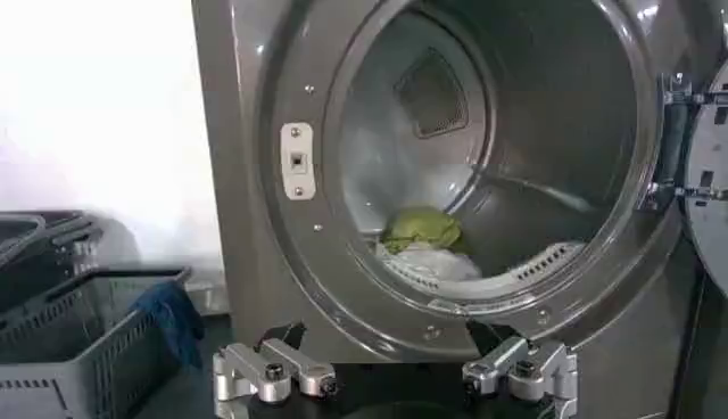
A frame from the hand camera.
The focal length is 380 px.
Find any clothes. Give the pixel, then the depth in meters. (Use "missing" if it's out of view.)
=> (x=427, y=245), 0.12 m
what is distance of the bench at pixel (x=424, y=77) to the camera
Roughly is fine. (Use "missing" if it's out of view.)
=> missing
